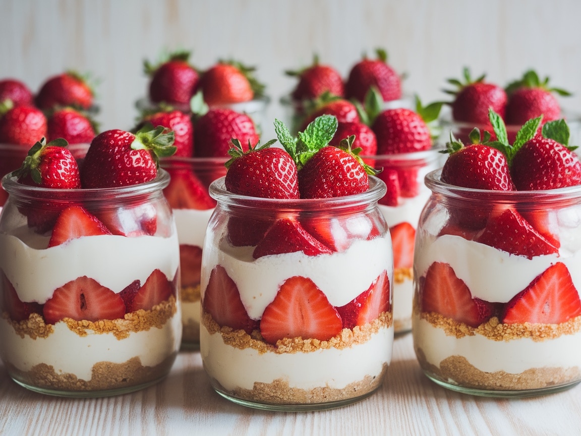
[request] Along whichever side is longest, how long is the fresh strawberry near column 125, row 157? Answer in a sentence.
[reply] Taking its longest dimension, the fresh strawberry near column 125, row 157 measures about 4.1 centimeters.
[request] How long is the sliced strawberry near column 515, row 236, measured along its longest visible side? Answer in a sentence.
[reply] The maximum extent of the sliced strawberry near column 515, row 236 is roughly 3.1 centimeters.
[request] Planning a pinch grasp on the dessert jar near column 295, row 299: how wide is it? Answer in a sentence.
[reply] The real width of the dessert jar near column 295, row 299 is roughly 7.6 centimeters.
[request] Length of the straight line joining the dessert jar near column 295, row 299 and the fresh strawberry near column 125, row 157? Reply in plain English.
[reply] Straight-line distance, the dessert jar near column 295, row 299 to the fresh strawberry near column 125, row 157: 9.5 centimeters.
